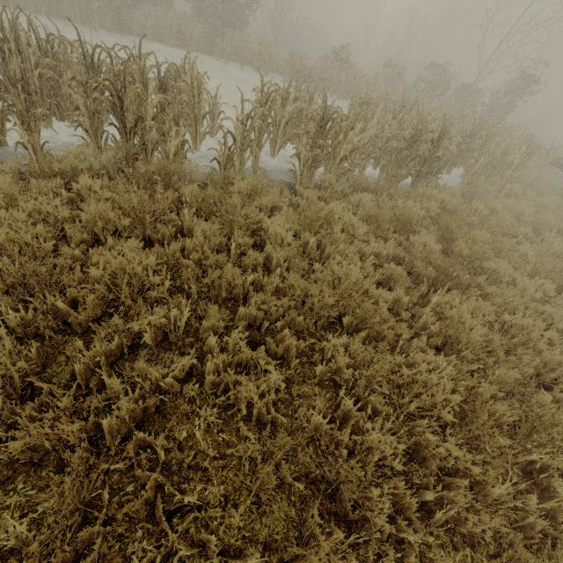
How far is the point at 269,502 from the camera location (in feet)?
7.16

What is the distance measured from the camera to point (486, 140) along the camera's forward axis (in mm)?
11312

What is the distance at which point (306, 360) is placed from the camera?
3.37 m

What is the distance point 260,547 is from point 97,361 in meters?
2.06

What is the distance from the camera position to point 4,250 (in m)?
3.32

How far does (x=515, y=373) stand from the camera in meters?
3.45

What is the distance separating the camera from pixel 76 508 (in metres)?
1.84

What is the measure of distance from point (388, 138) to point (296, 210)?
17.3 feet

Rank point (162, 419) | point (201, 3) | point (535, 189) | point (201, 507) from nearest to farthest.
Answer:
point (201, 507), point (162, 419), point (535, 189), point (201, 3)

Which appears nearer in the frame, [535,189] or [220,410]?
[220,410]

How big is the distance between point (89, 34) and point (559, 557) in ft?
77.8

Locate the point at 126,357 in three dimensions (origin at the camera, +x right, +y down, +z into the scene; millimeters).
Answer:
(-1609, 789, 2918)

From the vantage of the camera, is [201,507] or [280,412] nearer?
[201,507]

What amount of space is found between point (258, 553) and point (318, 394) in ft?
4.80

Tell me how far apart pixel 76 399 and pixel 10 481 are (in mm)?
638

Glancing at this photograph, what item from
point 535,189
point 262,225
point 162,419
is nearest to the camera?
point 162,419

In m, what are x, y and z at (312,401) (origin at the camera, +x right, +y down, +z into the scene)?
(0.33, 1.27, 2.97)

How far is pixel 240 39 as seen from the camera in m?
18.6

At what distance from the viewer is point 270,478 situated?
2.27 m

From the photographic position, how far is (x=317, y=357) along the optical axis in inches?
135

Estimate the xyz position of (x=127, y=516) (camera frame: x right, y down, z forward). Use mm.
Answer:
(-1135, 1731, 2070)
